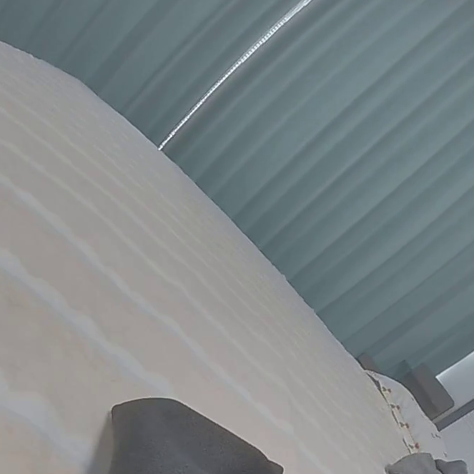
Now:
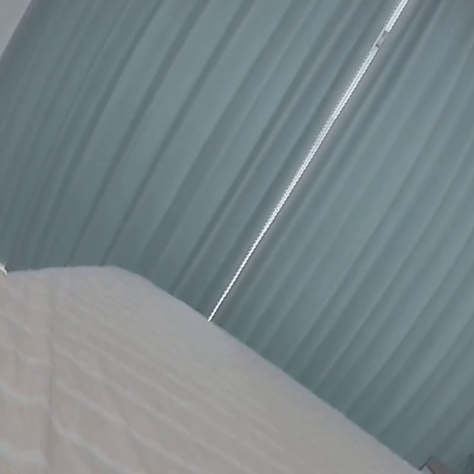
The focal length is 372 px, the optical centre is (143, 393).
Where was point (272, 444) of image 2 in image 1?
[191, 232]
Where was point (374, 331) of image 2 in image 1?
[335, 202]
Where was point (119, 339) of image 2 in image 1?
[23, 85]
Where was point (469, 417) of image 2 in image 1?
[412, 320]
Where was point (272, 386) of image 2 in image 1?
[209, 209]
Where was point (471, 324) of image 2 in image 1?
[438, 225]
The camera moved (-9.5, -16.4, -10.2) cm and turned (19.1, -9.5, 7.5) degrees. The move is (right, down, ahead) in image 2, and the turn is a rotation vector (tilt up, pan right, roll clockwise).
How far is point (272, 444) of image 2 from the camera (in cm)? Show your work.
Same point in image 1: (191, 232)
Lens distortion: too large to triangulate
Depth by eye ≈ 66.0 cm
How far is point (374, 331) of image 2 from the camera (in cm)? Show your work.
Same point in image 1: (335, 202)
Lens distortion: too large to triangulate
Depth by eye ≈ 146.5 cm
